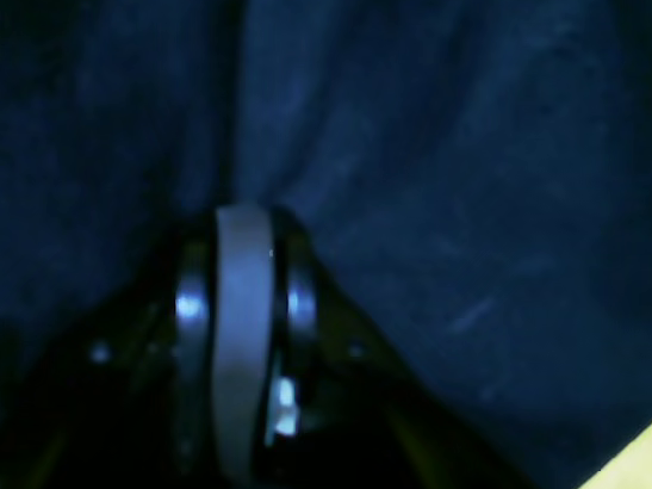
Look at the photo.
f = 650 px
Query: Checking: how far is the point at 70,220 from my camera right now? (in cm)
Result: The depth is 11.2 cm.
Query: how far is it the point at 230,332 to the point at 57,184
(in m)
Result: Looks like 0.045 m.
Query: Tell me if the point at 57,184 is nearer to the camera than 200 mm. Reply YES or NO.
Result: YES.
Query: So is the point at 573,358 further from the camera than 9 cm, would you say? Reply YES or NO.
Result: YES.
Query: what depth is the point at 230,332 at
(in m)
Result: Roughly 0.094 m from the viewpoint.
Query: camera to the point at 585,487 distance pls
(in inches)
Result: The point at 585,487 sits about 7.2 in away.
